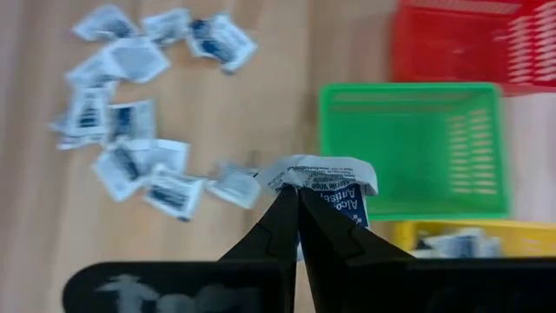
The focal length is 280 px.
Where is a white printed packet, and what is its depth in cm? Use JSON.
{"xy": [137, 62], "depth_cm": 28.6}
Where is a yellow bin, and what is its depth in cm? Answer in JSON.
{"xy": [527, 238], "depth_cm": 26.4}
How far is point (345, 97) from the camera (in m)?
0.25
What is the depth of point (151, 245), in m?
0.29
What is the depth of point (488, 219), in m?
0.23
